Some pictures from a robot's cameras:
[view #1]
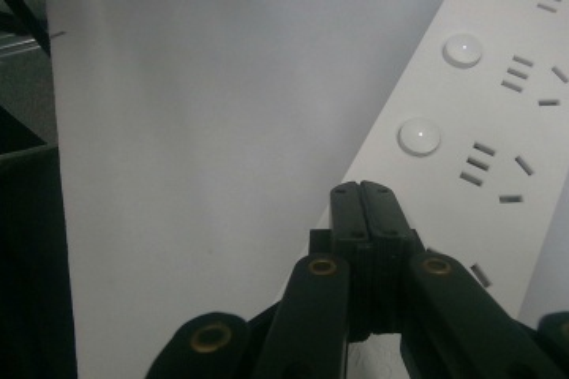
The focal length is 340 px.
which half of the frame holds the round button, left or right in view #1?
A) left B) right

B) right

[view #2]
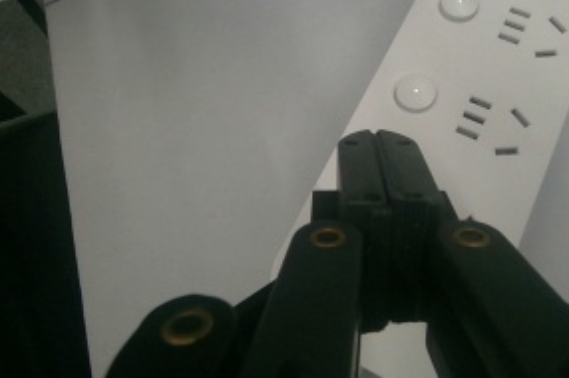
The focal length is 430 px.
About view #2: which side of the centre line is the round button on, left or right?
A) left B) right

B) right

